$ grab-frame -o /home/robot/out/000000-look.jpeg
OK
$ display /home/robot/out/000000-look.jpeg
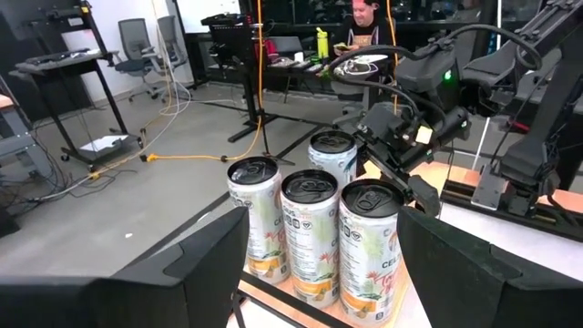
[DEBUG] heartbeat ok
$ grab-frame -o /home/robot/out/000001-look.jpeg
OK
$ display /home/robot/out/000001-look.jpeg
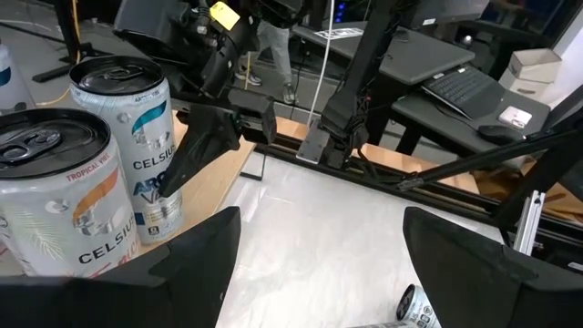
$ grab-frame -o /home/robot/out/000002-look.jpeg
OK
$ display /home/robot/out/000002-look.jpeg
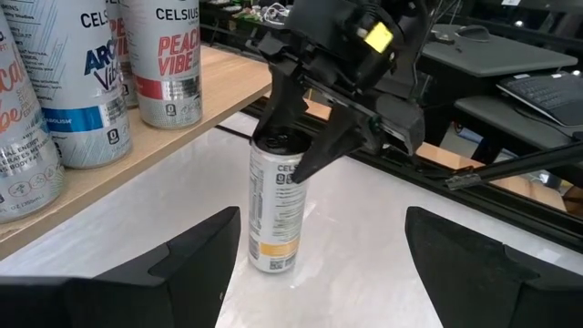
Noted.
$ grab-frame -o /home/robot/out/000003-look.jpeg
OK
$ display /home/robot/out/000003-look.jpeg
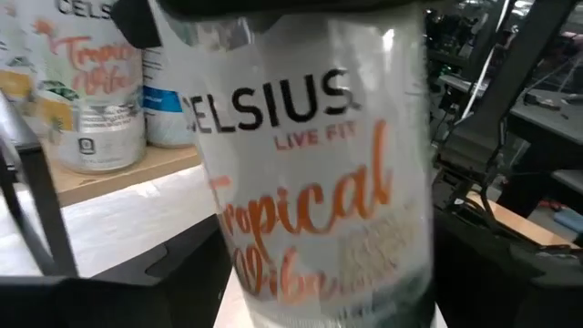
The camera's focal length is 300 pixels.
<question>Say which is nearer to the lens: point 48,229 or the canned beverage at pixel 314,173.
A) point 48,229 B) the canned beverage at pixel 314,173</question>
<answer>B)</answer>
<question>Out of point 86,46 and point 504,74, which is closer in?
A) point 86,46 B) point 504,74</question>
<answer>A)</answer>
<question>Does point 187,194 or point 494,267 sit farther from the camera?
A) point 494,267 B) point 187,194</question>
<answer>B)</answer>
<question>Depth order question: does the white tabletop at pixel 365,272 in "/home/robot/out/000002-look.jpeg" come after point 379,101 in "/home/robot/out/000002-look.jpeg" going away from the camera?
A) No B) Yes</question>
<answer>B)</answer>
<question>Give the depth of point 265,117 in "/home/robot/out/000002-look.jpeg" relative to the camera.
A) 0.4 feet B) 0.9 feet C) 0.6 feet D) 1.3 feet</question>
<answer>B)</answer>
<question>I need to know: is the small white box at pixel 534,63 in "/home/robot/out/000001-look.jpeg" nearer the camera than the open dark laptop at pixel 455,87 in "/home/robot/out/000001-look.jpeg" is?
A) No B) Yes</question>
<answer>A)</answer>
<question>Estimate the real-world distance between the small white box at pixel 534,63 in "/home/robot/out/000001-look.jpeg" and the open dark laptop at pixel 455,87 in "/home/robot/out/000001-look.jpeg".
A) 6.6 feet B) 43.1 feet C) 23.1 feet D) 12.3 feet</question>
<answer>A)</answer>
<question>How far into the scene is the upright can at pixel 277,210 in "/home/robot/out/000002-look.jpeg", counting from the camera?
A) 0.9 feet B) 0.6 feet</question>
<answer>A)</answer>
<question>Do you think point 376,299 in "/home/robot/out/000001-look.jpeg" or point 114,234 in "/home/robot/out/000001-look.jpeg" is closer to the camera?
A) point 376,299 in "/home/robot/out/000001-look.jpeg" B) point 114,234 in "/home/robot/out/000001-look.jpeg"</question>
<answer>B)</answer>
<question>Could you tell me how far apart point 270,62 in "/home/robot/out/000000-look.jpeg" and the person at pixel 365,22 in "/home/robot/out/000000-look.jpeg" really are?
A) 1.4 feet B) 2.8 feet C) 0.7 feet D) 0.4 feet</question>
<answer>B)</answer>
